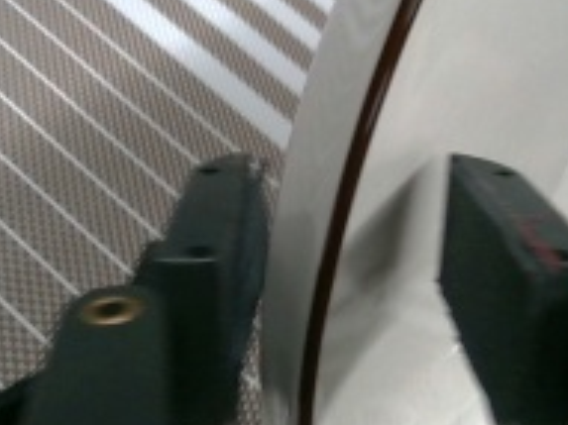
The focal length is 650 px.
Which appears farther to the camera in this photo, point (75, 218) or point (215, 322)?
point (75, 218)

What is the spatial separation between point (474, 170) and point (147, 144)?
4.18 inches

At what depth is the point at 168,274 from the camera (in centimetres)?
7.4

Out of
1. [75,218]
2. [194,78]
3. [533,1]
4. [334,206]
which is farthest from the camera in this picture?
[194,78]

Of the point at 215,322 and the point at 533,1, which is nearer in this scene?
the point at 215,322

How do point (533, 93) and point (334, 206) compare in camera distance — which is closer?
point (334, 206)

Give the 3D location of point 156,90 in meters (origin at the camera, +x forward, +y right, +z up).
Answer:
(0.190, -0.038, 0.036)

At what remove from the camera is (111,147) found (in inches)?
6.87

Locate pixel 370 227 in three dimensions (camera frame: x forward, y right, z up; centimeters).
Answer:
(10.2, 1.4, -0.2)

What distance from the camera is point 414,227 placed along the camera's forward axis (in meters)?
0.117

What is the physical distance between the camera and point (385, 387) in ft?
0.393

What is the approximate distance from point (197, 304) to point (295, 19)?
176 millimetres

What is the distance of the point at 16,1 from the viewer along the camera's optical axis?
0.187 metres

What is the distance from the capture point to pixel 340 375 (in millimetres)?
105

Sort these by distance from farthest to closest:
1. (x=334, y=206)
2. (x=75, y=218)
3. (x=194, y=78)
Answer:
(x=194, y=78) > (x=75, y=218) > (x=334, y=206)

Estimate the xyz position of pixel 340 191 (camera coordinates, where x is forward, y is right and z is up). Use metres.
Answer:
(0.069, 0.006, 0.002)

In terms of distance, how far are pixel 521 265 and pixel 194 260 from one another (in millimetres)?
37

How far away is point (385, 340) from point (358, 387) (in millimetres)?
10

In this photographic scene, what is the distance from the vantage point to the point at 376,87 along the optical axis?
66mm

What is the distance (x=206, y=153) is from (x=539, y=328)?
12.8 cm

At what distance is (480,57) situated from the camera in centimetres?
12.9

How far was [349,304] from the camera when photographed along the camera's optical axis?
102 millimetres
